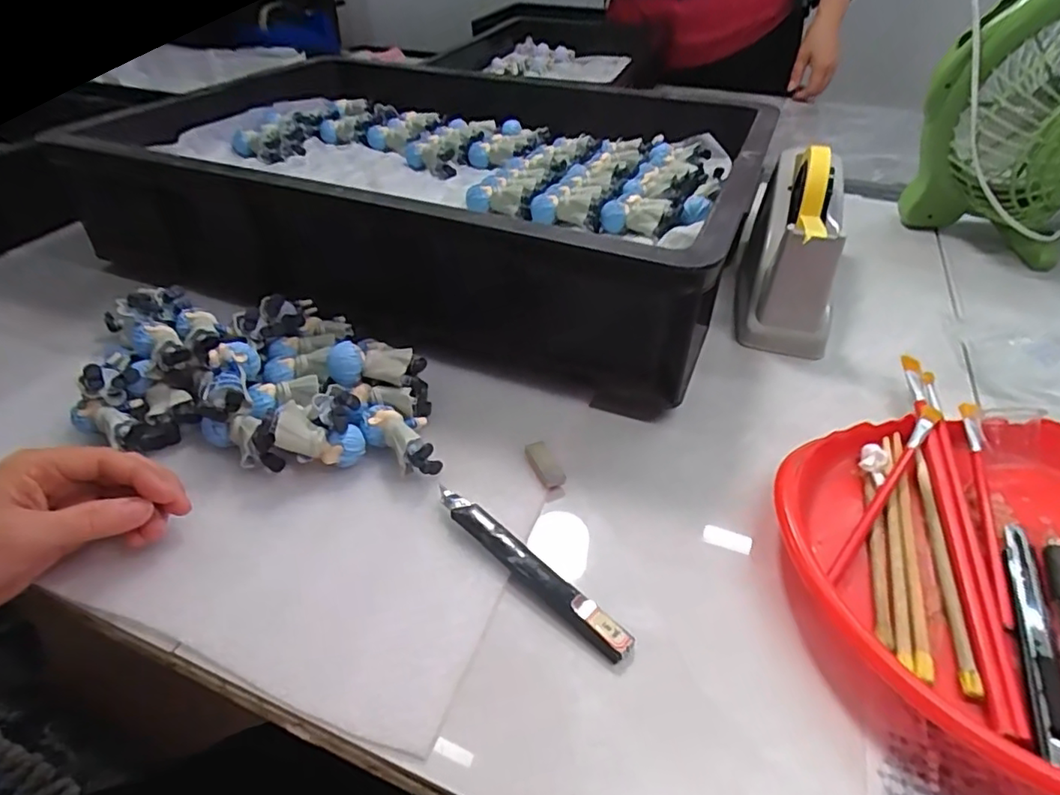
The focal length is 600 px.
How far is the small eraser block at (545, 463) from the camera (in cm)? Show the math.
Endpoints: (530, 443), (559, 487)
Physical span ≈ 3.4 cm
Span in pixels = √((559 − 530)² + (487 − 443)²) = 53 px
Distance = focal length × physical span / span in pixels = 600 × 3.4 / 53 = 38.5 cm
